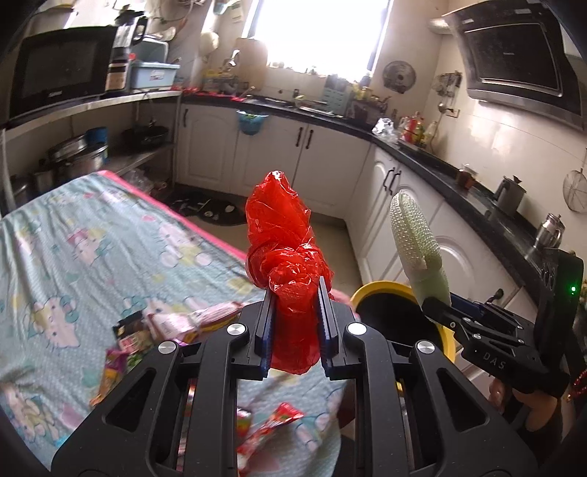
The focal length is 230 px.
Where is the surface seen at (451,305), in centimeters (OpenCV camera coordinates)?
(15.7, 7.1, 17.5)

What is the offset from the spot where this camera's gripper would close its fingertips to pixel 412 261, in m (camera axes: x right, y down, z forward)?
(0.084, -0.016, 0.010)

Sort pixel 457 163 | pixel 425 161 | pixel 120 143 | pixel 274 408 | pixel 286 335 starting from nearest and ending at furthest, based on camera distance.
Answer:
pixel 286 335, pixel 274 408, pixel 425 161, pixel 120 143, pixel 457 163

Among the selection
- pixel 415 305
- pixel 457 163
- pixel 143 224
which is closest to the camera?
pixel 143 224

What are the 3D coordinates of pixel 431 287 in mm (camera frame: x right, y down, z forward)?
(122, 48, 168)

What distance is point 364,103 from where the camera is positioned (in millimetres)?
1536

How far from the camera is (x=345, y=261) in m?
1.355

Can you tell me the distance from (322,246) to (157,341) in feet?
4.239

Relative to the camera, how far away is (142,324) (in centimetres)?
20.2

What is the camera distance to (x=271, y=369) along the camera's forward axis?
22.8 cm

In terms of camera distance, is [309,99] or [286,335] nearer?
[286,335]

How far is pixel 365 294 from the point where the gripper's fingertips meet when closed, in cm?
35.9

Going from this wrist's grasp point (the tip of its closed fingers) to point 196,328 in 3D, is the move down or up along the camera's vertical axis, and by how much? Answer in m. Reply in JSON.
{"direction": "down", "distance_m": 0.072}

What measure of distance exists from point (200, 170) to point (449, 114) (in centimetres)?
188.2

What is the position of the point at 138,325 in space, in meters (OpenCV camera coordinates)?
(-0.177, 0.106, 0.200)

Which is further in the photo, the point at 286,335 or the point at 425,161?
the point at 425,161

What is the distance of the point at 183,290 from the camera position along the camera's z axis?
0.286 meters

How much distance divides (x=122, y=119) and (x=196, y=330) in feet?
5.128

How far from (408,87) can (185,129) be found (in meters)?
1.810

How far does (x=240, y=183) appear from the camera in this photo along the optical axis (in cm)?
149.0

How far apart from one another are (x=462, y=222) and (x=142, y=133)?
5.226ft

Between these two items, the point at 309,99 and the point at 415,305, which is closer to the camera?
the point at 415,305

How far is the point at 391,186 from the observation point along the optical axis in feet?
3.234

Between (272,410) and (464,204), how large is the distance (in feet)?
2.007

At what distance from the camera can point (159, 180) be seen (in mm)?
1233

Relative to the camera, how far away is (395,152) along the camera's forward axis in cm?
92.8

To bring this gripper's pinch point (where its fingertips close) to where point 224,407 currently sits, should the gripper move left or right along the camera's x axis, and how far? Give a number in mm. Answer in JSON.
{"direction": "left", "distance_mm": 17}
